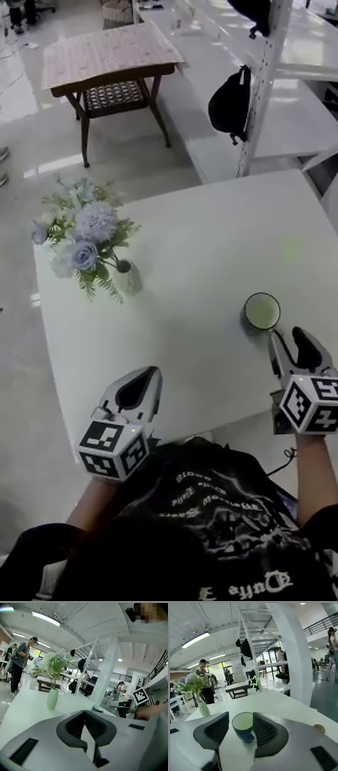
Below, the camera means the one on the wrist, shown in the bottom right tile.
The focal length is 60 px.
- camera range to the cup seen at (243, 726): 17 centimetres
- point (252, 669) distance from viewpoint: 83 centimetres
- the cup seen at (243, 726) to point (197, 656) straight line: 566 centimetres
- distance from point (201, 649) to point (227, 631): 223 centimetres
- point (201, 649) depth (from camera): 256 centimetres
